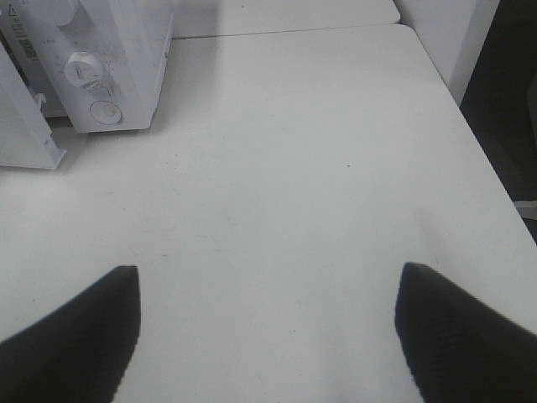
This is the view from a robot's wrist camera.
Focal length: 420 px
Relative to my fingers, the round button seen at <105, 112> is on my left.
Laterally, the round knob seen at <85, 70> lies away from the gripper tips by 18.5 cm left.
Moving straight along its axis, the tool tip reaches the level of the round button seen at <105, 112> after 40.6 cm.
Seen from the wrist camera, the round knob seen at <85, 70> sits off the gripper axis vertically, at 2.6 cm up.
